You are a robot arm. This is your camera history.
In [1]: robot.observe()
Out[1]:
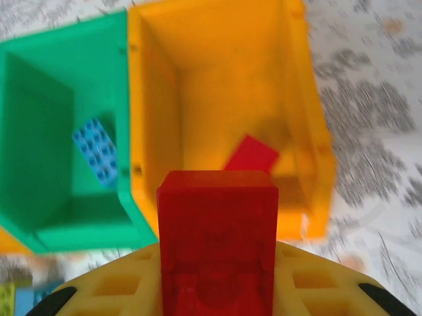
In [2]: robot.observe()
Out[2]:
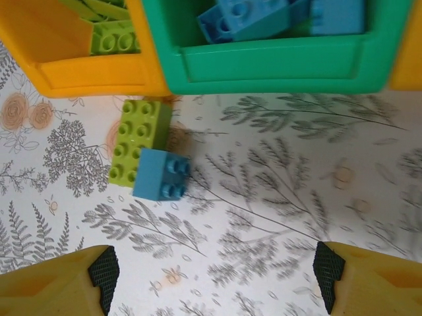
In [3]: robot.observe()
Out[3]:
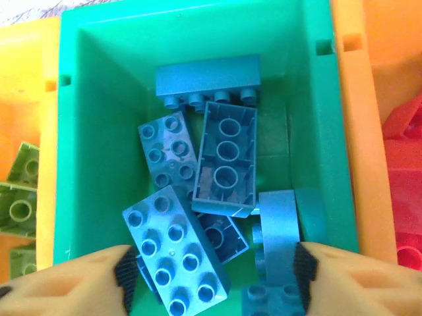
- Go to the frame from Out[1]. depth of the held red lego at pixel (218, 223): 2.5 in.
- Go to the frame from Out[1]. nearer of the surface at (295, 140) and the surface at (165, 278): The surface at (165, 278).
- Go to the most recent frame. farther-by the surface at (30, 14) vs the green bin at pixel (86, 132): 4.1 in.
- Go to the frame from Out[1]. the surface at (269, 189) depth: 2.5 in.
